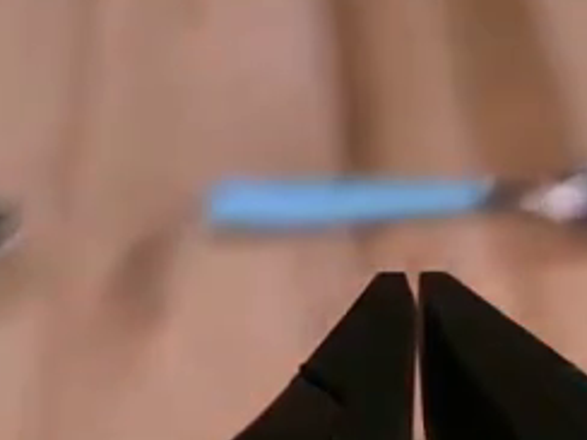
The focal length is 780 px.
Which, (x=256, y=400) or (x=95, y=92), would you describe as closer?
(x=256, y=400)

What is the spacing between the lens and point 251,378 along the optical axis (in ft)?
0.75

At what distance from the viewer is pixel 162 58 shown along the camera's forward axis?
0.30m

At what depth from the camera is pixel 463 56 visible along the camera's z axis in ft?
0.94

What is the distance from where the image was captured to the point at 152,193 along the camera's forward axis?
265 millimetres

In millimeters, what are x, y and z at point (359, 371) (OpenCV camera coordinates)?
(6, 14, 74)

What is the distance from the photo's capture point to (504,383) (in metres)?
0.07

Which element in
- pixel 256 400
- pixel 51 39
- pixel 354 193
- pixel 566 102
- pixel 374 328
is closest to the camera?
pixel 374 328

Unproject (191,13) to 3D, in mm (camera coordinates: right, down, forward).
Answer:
(-40, -82, 308)

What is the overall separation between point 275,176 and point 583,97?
0.12 meters

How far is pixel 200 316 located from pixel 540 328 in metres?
0.10

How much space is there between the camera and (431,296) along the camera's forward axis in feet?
0.31

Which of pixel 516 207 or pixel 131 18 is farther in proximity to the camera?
pixel 131 18

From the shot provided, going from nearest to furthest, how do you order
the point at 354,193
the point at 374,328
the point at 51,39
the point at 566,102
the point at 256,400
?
the point at 374,328 < the point at 256,400 < the point at 354,193 < the point at 566,102 < the point at 51,39

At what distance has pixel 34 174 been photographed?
0.27m

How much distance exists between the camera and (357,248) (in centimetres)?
24.9

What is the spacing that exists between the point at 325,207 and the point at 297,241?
1.4 cm

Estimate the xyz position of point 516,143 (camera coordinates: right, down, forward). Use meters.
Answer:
(0.078, -0.027, 0.266)

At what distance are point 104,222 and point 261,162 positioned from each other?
0.182 feet

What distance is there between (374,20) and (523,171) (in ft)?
0.28

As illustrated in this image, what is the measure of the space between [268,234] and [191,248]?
25mm

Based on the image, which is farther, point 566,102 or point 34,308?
point 566,102

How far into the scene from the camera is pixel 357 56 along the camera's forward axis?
0.29 metres
